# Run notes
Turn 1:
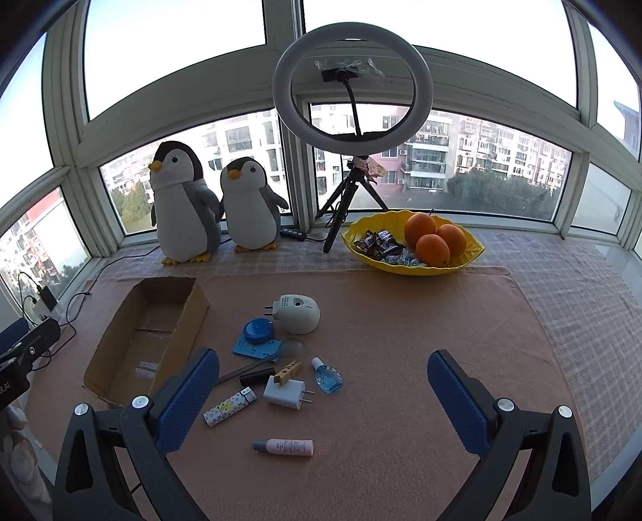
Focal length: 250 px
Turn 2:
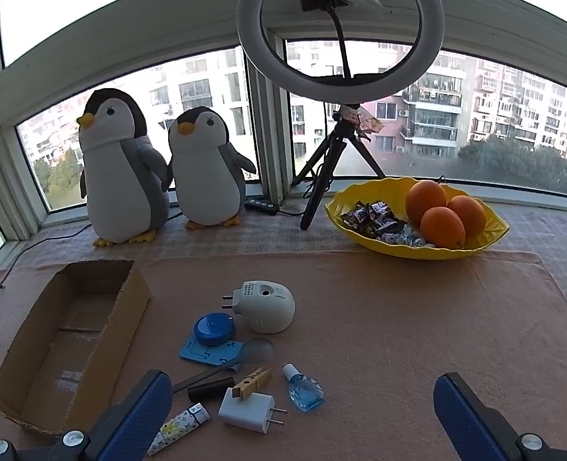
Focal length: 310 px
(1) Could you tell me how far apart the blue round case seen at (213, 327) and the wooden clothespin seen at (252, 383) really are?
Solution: about 99 millimetres
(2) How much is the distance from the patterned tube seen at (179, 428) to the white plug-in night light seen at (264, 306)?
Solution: about 163 millimetres
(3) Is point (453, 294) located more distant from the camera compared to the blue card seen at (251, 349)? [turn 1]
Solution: yes
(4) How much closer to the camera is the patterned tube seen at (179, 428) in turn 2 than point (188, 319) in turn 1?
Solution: 107 millimetres
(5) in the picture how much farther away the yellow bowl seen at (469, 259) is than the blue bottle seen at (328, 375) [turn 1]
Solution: about 139 millimetres
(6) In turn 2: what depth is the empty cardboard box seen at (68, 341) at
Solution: about 358 millimetres
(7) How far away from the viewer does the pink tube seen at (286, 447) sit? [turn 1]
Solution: about 236 millimetres
